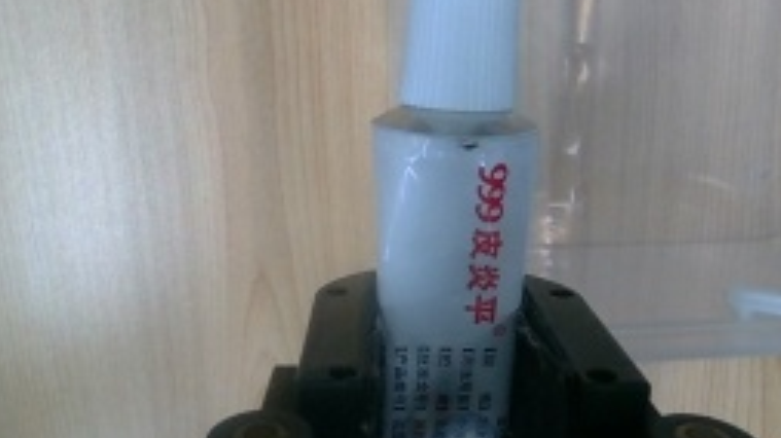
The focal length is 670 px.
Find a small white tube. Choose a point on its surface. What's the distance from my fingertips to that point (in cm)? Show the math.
Where the fingertips would meet: at (428, 340), depth ≈ 11.2 cm
Small white tube: at (452, 140), depth ≈ 8.1 cm
Ahead = object depth − fingertip depth = 8.1 − 11.2 = -3.1 cm
Right of the fingertips ≈ 0.0 cm
Down from the fingertips ≈ -2.6 cm
Distance = √(ahead² + right² + down²) = √((-3.1)² + 0.0² + (-2.6)²) = 4.0 cm
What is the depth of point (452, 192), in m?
0.083
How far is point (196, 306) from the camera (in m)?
0.255
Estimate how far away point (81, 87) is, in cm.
22.9
